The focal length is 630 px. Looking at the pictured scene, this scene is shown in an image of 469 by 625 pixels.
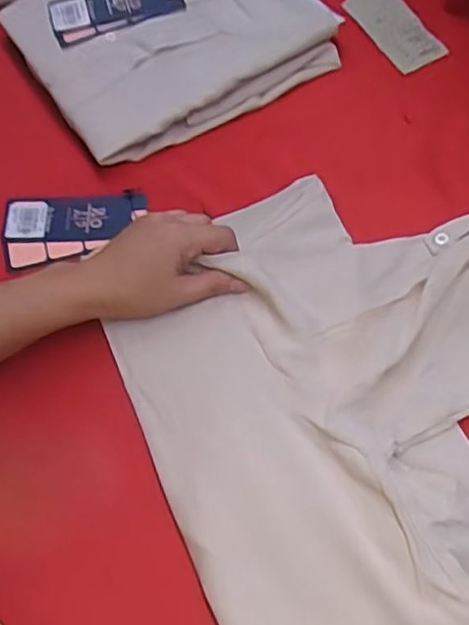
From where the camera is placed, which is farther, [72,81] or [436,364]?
[72,81]

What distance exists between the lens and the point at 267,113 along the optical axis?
57.7cm

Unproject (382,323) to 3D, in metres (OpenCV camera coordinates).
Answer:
(0.106, 0.008, 0.454)

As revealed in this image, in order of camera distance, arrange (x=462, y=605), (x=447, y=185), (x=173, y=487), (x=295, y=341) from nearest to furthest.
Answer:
(x=462, y=605) → (x=173, y=487) → (x=295, y=341) → (x=447, y=185)

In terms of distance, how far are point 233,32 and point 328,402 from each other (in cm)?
36.6

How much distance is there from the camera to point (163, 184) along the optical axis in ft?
1.820

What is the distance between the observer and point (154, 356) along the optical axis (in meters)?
0.453

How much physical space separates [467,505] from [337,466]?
8.4cm

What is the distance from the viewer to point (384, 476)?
38.3 centimetres

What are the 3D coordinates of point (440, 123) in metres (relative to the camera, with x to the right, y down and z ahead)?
(0.183, -0.166, 0.575)

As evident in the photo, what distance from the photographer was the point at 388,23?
2.025ft

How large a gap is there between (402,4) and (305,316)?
1.152 ft

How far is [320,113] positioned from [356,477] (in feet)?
1.116

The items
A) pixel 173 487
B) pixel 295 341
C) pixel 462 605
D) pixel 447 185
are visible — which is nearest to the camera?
pixel 462 605

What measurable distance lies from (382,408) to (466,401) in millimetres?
65

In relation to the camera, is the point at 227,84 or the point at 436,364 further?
the point at 227,84

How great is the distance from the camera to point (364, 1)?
63.7 cm

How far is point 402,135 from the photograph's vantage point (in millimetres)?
570

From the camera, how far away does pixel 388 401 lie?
421 mm

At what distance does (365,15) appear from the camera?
0.624 m

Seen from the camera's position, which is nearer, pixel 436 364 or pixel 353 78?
pixel 436 364

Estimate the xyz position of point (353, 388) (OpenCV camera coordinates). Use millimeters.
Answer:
(80, 52, 422)

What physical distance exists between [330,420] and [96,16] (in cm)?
43.2
